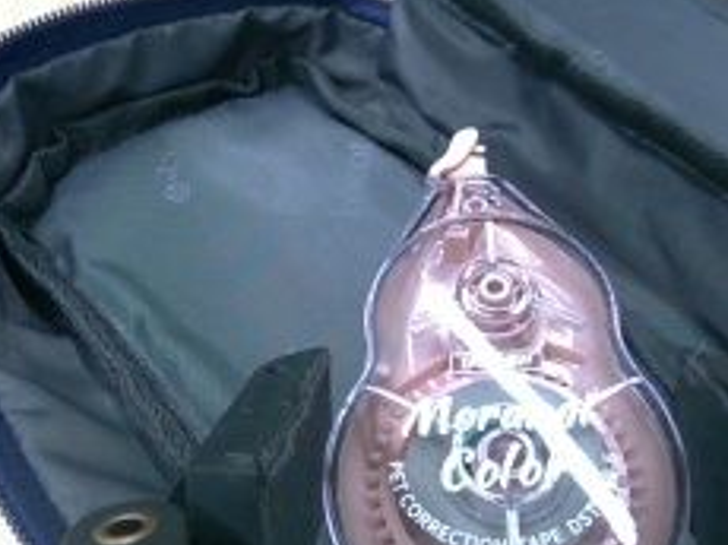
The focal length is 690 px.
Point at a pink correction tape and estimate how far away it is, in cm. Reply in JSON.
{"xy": [504, 489], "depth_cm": 8.0}
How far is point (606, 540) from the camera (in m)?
0.08
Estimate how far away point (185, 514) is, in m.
0.07
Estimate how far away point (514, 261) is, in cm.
9.8
